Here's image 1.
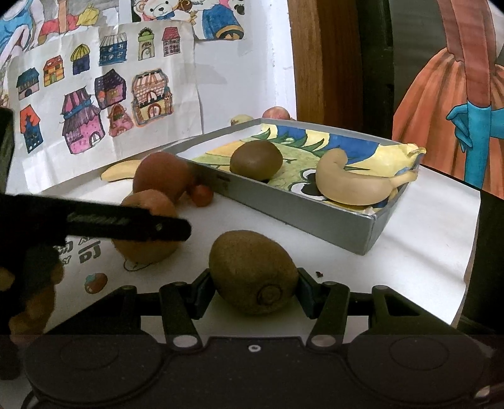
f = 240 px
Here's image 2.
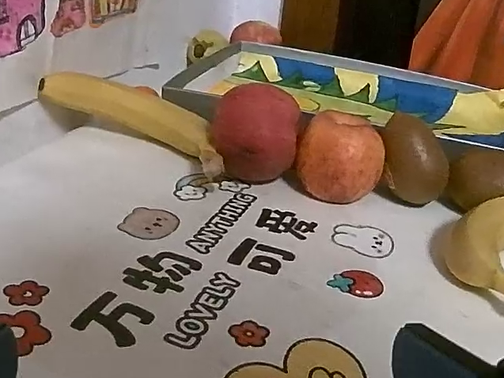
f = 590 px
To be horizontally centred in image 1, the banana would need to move left.
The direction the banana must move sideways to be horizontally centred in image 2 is right.
